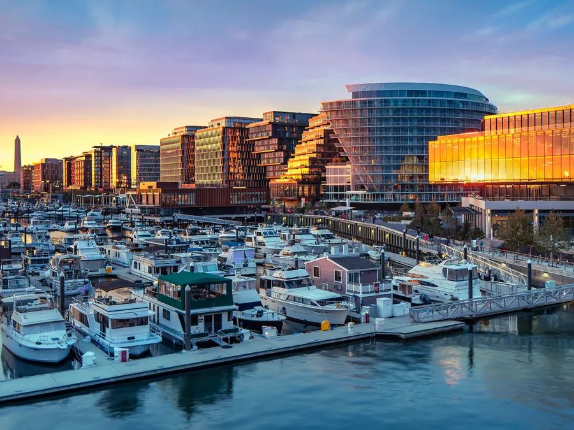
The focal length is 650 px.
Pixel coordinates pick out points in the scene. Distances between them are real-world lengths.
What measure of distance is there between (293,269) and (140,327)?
19.8 m

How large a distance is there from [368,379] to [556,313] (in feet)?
74.3

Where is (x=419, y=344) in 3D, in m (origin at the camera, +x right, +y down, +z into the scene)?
(7.94, 7.77, 39.02)

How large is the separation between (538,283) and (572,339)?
17.9m

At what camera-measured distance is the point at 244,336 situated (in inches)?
1511

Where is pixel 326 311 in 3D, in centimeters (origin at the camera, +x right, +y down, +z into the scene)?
(257, 633, 4267)

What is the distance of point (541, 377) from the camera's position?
32995 mm

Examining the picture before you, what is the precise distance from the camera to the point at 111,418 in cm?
2740

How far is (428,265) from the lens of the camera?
5371 centimetres

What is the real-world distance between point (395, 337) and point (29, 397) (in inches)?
837

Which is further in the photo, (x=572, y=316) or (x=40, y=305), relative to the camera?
(x=572, y=316)

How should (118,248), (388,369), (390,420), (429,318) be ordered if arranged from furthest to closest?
(118,248), (429,318), (388,369), (390,420)

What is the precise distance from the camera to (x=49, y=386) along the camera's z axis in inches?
1169

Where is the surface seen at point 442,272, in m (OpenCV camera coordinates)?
(12.32, 4.54, 51.43)

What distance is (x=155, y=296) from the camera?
4110 centimetres

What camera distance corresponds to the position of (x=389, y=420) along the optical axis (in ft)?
89.9

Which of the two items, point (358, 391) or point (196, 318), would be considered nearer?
point (358, 391)

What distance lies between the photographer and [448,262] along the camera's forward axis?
52842 millimetres

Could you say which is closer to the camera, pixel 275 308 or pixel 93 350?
pixel 93 350

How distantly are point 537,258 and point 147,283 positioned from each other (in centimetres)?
3718

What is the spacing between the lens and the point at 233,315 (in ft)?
137

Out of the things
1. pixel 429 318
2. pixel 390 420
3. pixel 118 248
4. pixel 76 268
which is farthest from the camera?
pixel 118 248

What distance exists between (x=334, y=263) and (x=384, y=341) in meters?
11.4
